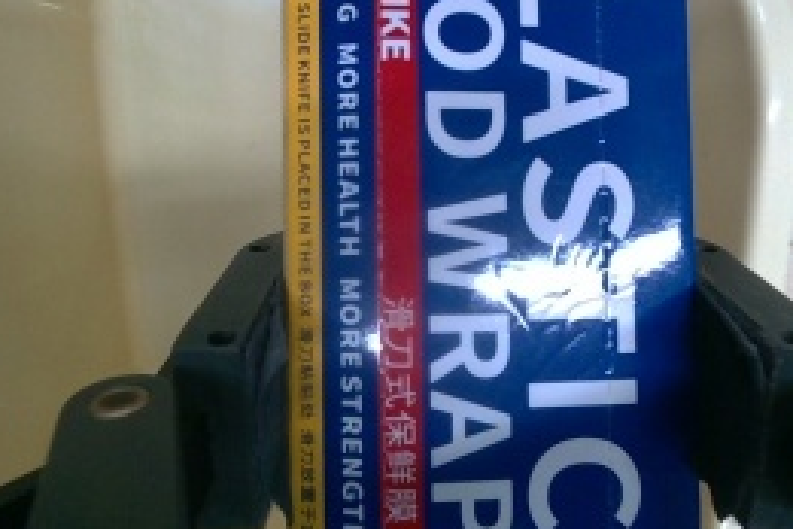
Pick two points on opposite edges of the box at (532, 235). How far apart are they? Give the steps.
Actual size ≈ 5.2 cm
Edges: (283, 239), (690, 234)
Size in the image = √((690 - 283)² + (239 - 234)²) = 407 px
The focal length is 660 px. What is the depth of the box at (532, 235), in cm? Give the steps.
Distance = focal length × actual size / size in the image = 660 × 5.2 / 407 = 8.4 cm
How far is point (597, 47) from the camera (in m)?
0.084
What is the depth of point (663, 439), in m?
0.084
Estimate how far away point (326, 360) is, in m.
0.081
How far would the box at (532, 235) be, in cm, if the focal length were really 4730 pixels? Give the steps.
Distance = focal length × actual size / size in the image = 4730 × 5.2 / 407 = 60.4 cm
